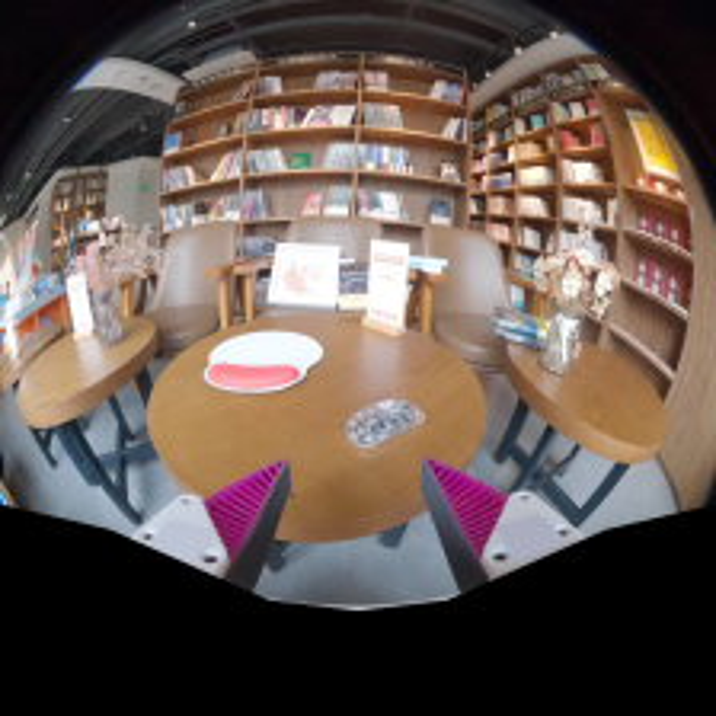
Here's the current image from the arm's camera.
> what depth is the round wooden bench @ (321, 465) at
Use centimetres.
30.9 centimetres
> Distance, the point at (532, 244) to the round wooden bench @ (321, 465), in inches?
127.0 inches
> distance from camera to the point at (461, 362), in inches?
22.1 inches
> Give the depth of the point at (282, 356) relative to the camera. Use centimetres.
54.1 centimetres
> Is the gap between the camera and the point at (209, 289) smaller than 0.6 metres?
no
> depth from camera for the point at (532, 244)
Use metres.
2.467 metres
